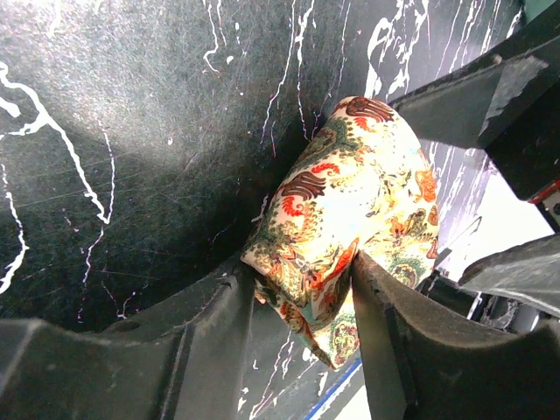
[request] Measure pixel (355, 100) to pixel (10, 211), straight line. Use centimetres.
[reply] 10.8 centimetres.
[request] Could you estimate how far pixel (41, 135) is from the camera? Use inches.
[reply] 3.2 inches.
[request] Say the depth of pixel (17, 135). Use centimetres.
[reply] 7.8 centimetres.
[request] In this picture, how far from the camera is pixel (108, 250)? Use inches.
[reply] 4.1 inches.
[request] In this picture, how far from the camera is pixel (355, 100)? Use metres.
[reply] 0.137 metres.
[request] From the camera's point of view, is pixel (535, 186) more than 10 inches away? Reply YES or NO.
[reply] NO.
